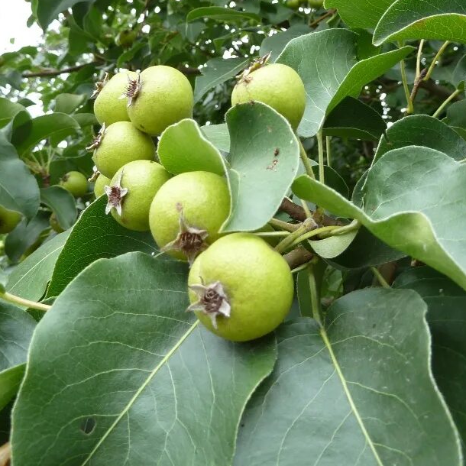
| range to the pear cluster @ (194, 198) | 226 mm |
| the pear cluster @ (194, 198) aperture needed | 59 mm |
